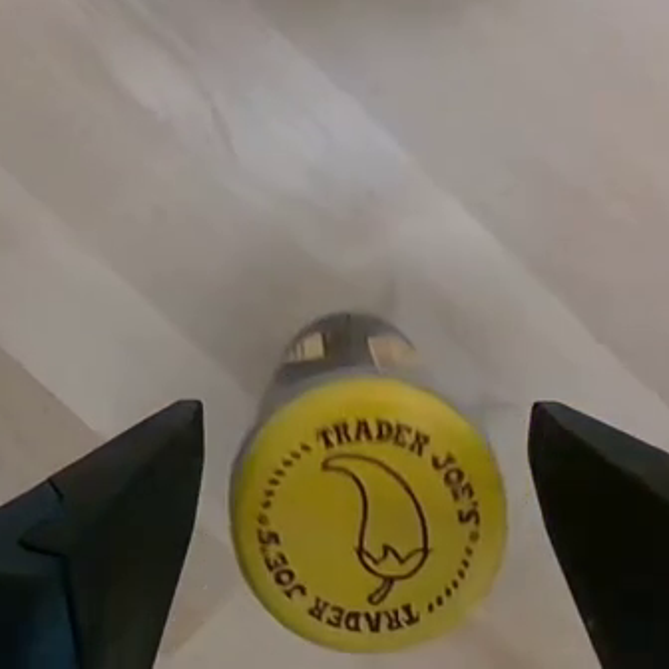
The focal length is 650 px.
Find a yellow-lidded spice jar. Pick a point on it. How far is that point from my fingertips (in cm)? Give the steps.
Where the fingertips would meet: pixel (367, 421), depth ≈ 10.9 cm
Yellow-lidded spice jar: pixel (367, 510), depth ≈ 10.7 cm
Ahead = object depth - fingertip depth = 10.7 - 10.9 = -0.2 cm
Right of the fingertips ≈ 0.0 cm
Down from the fingertips ≈ 1.4 cm
Total distance = sqrt(ahead^2 + right^2 + down^2) = sqrt((-0.2)^2 + 0.0^2 + 1.4^2) = 1.4 cm
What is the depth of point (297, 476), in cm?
10.7
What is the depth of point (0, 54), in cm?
20.9
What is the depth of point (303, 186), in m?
0.211
